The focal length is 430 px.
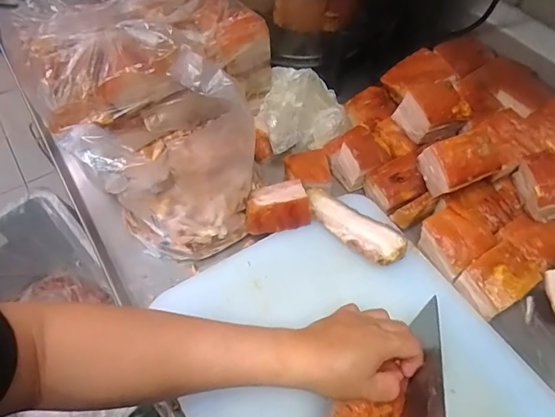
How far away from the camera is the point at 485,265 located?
0.527 metres

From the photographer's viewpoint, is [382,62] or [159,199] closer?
[159,199]

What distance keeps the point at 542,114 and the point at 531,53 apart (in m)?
0.119

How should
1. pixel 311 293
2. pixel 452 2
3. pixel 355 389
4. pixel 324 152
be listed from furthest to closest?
pixel 452 2 → pixel 324 152 → pixel 311 293 → pixel 355 389

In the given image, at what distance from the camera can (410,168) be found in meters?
0.621

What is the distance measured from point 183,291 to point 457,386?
33.0cm

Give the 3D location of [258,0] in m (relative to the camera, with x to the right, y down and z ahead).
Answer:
(-0.031, -0.337, 0.696)

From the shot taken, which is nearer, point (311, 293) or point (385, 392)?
point (385, 392)

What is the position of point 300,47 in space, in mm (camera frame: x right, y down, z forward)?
(39, -279, 745)

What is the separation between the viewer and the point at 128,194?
546 mm

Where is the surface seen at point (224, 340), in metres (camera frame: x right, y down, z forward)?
(-0.047, 0.117, 0.381)

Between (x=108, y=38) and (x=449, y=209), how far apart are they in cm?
49.0

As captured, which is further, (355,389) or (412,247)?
(412,247)

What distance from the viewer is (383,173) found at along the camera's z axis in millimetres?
611

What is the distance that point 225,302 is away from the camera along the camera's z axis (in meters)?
0.523

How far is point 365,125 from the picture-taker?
0.660 m

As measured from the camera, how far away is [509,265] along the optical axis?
0.528 m

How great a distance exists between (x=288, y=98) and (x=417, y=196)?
0.235 metres

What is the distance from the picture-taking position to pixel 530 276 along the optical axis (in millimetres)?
526

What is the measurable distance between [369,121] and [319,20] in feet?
0.610

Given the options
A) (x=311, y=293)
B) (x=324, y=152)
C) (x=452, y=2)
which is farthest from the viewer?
(x=452, y=2)

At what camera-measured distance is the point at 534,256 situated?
54.5 cm

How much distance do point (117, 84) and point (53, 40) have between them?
135 millimetres
